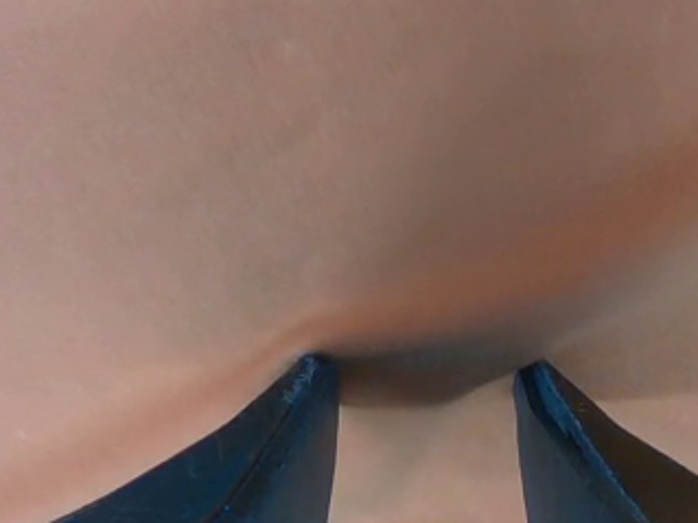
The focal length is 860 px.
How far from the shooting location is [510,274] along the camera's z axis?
0.13m

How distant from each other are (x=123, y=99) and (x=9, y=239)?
3.6 centimetres

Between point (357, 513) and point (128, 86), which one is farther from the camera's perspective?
point (357, 513)

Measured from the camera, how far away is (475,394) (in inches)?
5.94

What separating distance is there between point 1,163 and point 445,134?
0.07 m

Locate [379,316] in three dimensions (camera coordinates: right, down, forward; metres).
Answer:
(0.005, 0.009, 0.142)

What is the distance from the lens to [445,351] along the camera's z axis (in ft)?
0.48

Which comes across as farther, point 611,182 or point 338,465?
point 338,465

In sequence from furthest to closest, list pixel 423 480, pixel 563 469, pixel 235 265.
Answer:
pixel 423 480 → pixel 235 265 → pixel 563 469

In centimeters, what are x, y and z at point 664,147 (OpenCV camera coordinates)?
(4.3, -1.6, 11.4)

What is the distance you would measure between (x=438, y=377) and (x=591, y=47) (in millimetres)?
65

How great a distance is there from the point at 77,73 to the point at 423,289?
59mm

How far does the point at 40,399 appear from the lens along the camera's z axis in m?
0.17

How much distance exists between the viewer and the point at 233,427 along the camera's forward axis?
10.9cm

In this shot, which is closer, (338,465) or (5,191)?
(5,191)

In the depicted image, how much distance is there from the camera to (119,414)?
0.17 meters

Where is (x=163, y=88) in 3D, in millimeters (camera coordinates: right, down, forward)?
(-25, -24, 121)

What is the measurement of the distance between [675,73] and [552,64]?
1.6 cm

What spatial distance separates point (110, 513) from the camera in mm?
83

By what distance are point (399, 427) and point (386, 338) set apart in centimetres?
2.3

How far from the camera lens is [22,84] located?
0.12 m

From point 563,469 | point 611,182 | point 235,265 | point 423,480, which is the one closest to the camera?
point 563,469

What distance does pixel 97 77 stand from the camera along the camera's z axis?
12.1cm
